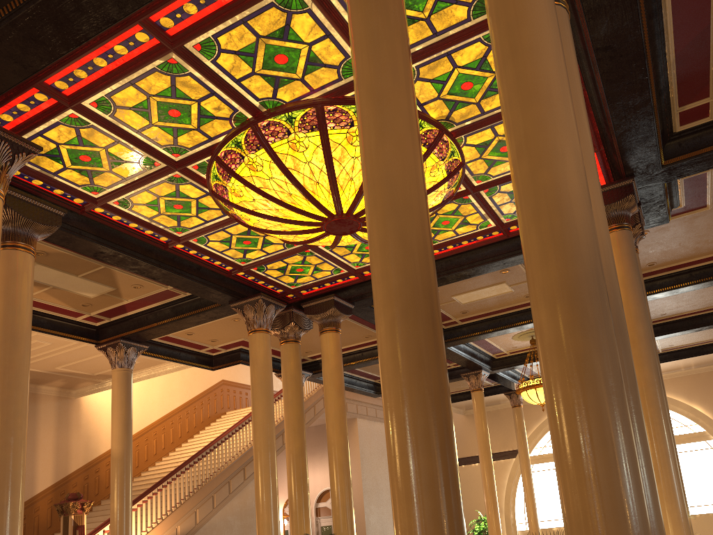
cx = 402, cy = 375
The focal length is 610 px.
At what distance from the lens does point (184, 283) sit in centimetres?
889

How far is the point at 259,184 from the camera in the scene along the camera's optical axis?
6.45 meters

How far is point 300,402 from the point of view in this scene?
10255 mm

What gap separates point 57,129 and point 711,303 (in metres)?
13.3

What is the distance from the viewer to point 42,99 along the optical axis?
5.39 metres

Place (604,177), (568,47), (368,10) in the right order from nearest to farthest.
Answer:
(368,10)
(568,47)
(604,177)

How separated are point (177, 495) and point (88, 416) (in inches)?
181

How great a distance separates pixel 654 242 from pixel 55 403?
14.2m

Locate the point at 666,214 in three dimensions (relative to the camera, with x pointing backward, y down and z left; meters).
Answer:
(-8.41, -2.24, -3.61)

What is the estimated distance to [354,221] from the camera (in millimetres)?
6940

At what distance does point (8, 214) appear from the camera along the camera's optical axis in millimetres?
6155

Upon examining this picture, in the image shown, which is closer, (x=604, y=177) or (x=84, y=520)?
(x=604, y=177)

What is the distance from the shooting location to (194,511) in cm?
1372

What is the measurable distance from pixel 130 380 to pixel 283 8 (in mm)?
8107

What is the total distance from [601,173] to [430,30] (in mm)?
3490

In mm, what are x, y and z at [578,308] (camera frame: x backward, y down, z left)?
(-2648, -291, -760)

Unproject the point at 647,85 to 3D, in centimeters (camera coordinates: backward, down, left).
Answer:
(-567, -272, -224)

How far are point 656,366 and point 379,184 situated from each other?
197 inches

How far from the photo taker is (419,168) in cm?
329

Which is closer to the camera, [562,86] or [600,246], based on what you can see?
[562,86]

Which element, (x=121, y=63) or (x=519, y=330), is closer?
(x=121, y=63)

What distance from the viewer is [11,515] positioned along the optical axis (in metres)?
5.68

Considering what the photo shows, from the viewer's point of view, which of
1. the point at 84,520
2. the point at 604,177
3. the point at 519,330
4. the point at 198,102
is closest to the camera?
the point at 198,102
